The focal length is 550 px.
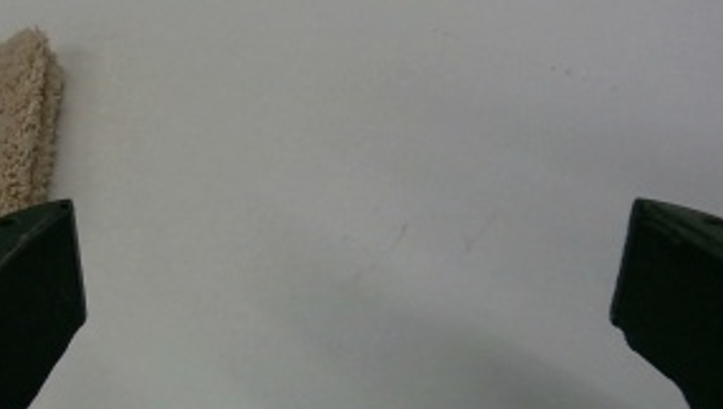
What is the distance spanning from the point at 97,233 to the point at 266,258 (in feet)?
0.20

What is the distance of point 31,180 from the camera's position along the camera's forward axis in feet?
0.59

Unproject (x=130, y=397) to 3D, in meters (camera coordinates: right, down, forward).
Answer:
(-0.062, 0.052, 0.142)

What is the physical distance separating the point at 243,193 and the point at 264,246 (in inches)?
0.90

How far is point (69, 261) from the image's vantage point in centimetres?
8.2

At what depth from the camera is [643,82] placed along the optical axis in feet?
0.59

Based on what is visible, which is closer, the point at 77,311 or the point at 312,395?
the point at 77,311

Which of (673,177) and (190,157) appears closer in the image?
(673,177)

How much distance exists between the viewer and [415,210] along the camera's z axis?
16.5cm

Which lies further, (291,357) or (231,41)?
(231,41)

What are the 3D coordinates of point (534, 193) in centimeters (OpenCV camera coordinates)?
(4.8, -0.3, 16.3)

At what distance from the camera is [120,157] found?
0.20 meters

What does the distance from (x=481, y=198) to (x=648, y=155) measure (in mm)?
48

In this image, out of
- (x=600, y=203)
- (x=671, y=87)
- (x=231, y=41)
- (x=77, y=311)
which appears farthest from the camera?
(x=231, y=41)

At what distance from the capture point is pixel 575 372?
13.3 cm

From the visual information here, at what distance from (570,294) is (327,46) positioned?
128mm

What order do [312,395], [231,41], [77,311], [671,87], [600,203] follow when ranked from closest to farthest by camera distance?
1. [77,311]
2. [312,395]
3. [600,203]
4. [671,87]
5. [231,41]

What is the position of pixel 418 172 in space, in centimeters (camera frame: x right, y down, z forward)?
(1.7, -1.0, 17.3)

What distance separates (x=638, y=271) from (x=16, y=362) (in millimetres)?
91

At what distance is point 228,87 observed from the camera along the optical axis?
0.690ft

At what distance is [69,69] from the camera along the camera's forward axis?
23.6 cm

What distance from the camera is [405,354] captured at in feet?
0.46

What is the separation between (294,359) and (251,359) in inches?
0.46
